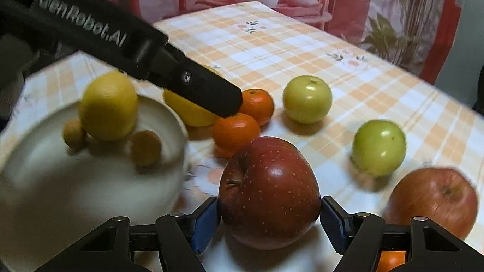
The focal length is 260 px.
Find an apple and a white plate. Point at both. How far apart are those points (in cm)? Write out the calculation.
Apple: pixel (269, 200), depth ≈ 11.4 cm
White plate: pixel (57, 194), depth ≈ 16.7 cm
Offset in the image plane ≈ 18.2 cm
Depth offset = 16.7 - 11.4 = 5.3 cm
Distance = √(offset in the image plane² + depth offset²) = √(18.2² + 5.3²) = 19.0 cm
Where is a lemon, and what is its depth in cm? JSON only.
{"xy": [108, 103], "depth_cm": 18.5}
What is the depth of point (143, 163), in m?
0.19
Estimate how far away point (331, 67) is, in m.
0.35
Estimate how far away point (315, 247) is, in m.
0.16
